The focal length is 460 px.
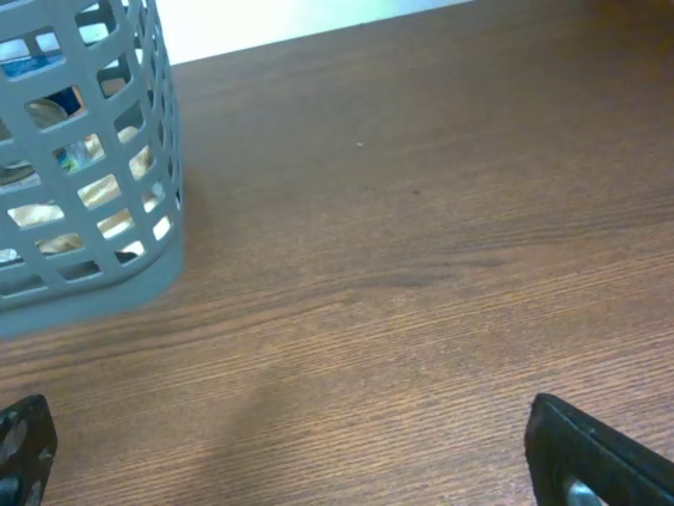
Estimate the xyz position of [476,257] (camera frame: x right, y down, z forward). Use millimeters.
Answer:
(88, 3, 300)

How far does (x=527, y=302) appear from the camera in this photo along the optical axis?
0.275 m

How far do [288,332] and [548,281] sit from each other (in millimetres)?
158

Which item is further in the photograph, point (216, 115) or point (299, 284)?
point (216, 115)

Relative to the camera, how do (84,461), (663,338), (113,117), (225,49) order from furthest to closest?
(225,49) > (663,338) > (84,461) > (113,117)

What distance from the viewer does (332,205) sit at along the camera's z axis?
34.3 cm

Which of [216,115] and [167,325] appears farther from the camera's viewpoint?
[216,115]

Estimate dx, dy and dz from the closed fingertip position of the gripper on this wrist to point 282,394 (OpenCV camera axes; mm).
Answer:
(-20, 40, 146)

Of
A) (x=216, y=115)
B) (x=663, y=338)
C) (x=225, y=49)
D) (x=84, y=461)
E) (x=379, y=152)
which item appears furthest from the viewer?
(x=225, y=49)

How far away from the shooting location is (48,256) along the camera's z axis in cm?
22.7

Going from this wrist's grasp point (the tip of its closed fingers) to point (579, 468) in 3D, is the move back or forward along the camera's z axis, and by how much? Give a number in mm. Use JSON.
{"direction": "back", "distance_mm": 20}

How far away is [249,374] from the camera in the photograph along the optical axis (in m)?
0.249

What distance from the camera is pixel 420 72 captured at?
0.482 meters

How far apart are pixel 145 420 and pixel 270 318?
0.291 ft

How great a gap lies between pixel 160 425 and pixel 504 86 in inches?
16.34

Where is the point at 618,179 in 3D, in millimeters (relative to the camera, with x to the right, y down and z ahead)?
(201, -53, 345)

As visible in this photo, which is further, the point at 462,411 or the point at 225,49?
the point at 225,49

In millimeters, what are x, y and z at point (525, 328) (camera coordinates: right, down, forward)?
(104, 42, 263)

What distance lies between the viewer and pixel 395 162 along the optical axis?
37.6 centimetres

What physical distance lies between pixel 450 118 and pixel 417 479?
30.9 centimetres

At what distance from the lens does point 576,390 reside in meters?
0.237

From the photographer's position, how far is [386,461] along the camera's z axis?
216mm

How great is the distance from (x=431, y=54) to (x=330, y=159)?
216 mm

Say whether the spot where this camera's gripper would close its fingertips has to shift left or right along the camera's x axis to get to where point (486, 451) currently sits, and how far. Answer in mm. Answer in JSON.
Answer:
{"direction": "right", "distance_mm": 78}

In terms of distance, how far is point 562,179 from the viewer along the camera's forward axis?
1.145 feet

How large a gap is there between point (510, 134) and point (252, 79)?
277 millimetres

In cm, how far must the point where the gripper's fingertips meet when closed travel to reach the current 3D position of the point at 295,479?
13.7
